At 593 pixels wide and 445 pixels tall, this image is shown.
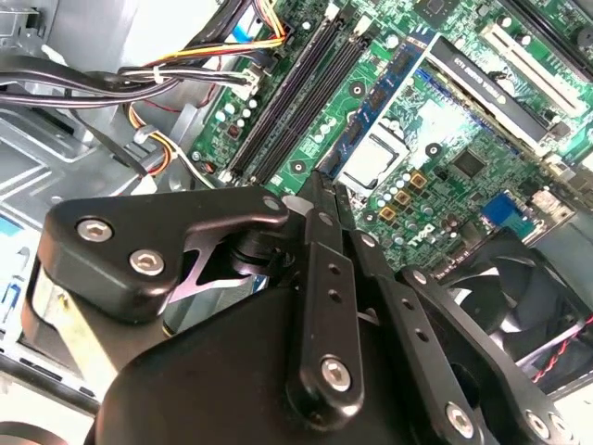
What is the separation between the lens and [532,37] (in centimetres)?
23.4

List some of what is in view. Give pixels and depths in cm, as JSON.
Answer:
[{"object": "black fan", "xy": [528, 296], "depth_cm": 21.3}]

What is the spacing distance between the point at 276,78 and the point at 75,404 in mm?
254

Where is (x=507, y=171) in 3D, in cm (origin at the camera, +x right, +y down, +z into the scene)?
(16.5, -3.8, 28.4)

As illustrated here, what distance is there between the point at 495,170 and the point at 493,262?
7.9cm

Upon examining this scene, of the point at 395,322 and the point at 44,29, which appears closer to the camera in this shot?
the point at 395,322

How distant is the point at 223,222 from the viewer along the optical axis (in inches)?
3.91

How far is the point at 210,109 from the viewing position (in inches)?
11.69

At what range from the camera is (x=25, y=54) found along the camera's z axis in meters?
0.283

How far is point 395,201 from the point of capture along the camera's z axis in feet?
1.007

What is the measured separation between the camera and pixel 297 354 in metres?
0.067

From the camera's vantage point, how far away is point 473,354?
0.098 metres

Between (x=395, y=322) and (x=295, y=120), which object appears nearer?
(x=395, y=322)

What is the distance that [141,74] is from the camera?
0.726ft

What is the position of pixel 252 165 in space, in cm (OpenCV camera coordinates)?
(-3.5, -4.4, 30.2)

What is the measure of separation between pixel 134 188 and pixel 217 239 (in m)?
0.163

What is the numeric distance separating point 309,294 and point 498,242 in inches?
8.54
